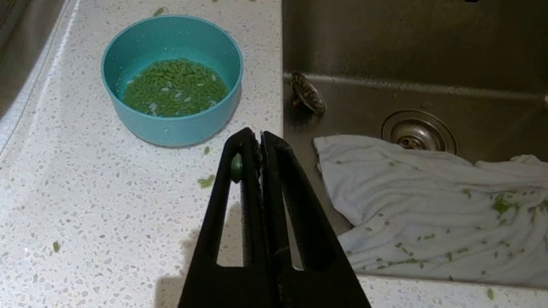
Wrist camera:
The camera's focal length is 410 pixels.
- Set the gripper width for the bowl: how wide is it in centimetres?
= 10.4
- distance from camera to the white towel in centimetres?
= 49.4
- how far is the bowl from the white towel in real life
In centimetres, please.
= 37.3
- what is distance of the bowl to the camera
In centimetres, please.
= 34.2
